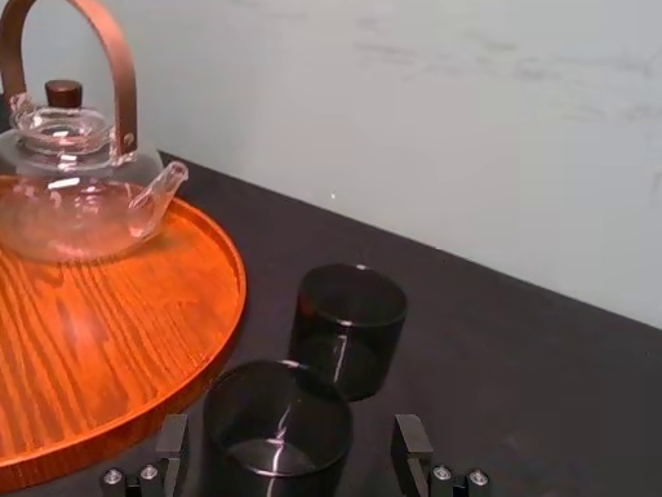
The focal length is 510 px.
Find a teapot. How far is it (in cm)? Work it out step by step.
Position in the image: (71, 186)
Edges: (2, 16), (116, 257)
Apparent size = √((116 − 2)² + (257 − 16)²) = 267 px
True size ≈ 19.1 cm
Depth = focal length × true size / apparent size = 510 × 19.1 / 267 = 36.5 cm
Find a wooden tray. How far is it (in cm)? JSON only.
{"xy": [26, 372], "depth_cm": 29.4}
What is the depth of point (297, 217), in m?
0.514
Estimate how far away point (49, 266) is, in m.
0.386
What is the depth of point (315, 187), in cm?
54.5
